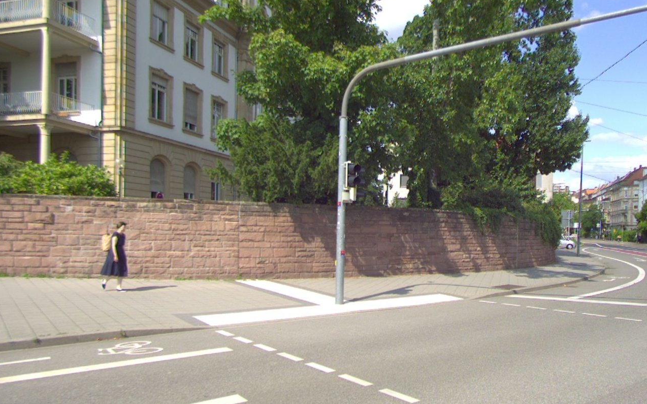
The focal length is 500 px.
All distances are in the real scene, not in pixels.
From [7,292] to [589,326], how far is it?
1205 cm

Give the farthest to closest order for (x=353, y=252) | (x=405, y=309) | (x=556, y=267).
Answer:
(x=556, y=267), (x=353, y=252), (x=405, y=309)

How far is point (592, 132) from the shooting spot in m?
32.6

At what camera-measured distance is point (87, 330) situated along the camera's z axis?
7.91 meters

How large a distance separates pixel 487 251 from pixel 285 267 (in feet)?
29.8

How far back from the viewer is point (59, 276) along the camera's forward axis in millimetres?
14601

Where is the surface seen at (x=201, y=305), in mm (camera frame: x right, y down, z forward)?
(-2539, 2093, 10723)

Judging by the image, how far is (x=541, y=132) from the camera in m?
30.7

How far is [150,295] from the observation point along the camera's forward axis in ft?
38.8

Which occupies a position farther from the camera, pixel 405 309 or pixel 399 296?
pixel 399 296

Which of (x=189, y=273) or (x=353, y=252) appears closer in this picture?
(x=189, y=273)

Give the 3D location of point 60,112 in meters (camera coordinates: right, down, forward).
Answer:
(-13.80, -4.48, 28.24)

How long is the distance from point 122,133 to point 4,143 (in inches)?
299

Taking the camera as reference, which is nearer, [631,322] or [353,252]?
[631,322]

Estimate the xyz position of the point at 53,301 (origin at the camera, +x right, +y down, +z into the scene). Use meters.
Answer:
(-5.37, 1.93, 10.44)

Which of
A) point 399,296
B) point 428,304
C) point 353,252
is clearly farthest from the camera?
point 353,252

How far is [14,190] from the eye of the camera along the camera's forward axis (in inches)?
586

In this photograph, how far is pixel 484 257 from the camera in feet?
66.3

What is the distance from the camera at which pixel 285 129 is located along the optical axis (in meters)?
15.6

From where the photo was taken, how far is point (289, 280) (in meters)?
15.2

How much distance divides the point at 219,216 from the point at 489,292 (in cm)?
818

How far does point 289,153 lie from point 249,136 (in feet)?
5.57

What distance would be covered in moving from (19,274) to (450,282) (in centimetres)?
1239
